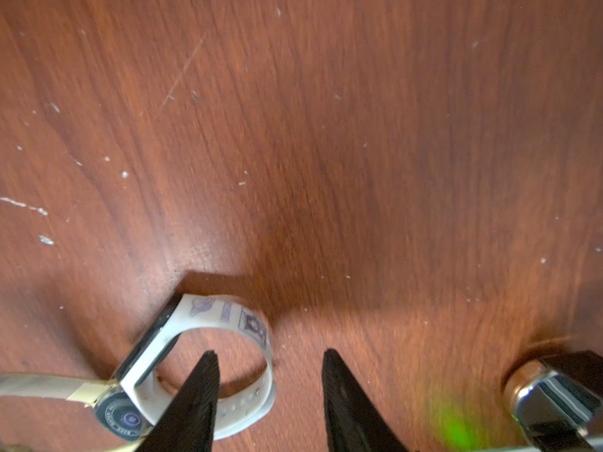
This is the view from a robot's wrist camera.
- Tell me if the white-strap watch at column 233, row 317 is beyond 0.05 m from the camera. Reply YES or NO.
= YES
